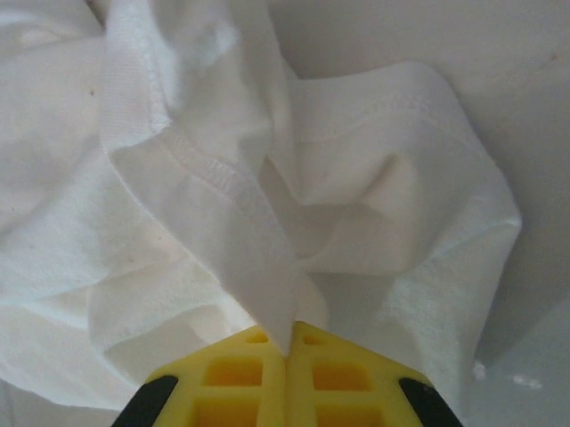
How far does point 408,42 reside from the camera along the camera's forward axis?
97 millimetres

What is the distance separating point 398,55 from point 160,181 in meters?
0.076

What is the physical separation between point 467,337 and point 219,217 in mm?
80

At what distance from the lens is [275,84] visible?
10.5 cm

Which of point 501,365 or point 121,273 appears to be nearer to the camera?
point 501,365

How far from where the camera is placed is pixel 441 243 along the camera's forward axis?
0.332 feet

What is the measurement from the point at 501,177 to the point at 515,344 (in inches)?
1.88

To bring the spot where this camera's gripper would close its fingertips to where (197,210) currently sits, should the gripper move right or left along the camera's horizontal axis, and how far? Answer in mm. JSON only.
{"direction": "left", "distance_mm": 23}

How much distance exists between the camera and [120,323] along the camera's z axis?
0.136m

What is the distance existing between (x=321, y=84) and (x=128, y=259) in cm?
9.6

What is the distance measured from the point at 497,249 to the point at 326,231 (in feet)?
0.160

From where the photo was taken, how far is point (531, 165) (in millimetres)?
89

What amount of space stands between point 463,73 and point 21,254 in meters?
0.168

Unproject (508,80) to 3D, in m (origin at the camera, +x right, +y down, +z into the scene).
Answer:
(0.057, -0.034, 0.088)

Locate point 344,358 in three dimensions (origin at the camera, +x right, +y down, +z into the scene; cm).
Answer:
(1.3, 3.0, 7.2)

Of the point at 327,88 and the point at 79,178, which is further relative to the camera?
the point at 79,178

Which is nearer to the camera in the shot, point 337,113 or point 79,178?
point 337,113

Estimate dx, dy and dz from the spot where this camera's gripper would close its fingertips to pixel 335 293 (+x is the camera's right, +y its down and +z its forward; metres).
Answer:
(0.016, -0.007, 0.024)

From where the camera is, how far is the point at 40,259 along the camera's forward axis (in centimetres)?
13.7

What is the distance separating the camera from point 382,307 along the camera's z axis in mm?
111

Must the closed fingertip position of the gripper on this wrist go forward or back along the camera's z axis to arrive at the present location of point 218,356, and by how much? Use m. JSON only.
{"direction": "back", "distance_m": 0.022}

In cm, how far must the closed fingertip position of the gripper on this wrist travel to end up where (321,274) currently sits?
3.0

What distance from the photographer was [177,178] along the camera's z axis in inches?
3.73

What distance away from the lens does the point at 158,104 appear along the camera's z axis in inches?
3.83

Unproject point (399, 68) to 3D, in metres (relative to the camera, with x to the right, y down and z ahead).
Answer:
(0.033, -0.041, 0.098)
